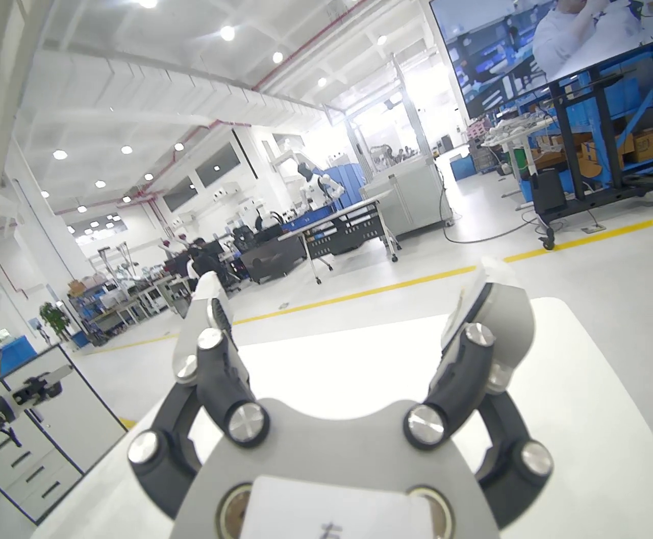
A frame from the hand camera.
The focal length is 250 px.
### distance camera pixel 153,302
It's roughly 5.78 meters from the lens.

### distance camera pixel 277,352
It's roughly 0.67 meters from the lens.

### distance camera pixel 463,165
It's roughly 5.02 meters from the lens.

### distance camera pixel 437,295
It's roughly 1.74 meters from the lens.

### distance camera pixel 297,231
It's roughly 3.04 meters from the lens.

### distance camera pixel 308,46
It's roughly 4.41 meters from the lens.

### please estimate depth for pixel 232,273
It's roughly 5.65 meters from the lens.

